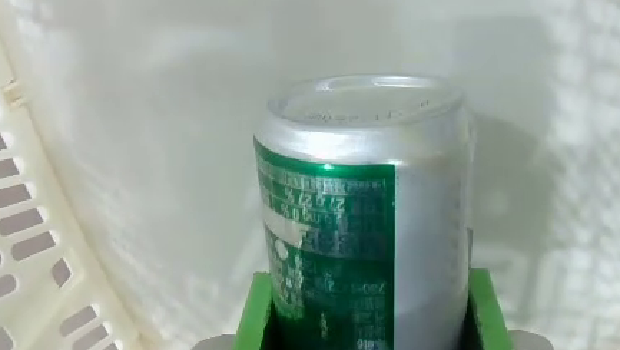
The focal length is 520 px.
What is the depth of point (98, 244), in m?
0.210
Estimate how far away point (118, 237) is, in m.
0.207
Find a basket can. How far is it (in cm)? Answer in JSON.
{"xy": [361, 257], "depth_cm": 10.2}
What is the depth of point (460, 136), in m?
0.103
